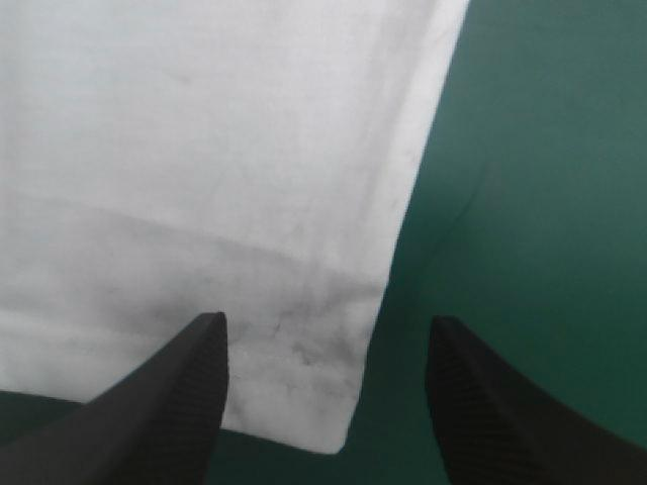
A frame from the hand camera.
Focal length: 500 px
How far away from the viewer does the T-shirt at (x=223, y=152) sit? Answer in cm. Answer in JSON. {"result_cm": 12.5}
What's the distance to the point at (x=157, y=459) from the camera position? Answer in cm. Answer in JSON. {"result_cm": 7.6}
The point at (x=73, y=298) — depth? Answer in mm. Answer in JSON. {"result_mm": 133}
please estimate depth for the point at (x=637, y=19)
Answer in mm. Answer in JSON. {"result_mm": 122}
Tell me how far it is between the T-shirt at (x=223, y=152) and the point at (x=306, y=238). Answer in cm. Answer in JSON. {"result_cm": 3.1}
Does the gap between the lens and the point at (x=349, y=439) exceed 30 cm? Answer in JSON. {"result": false}
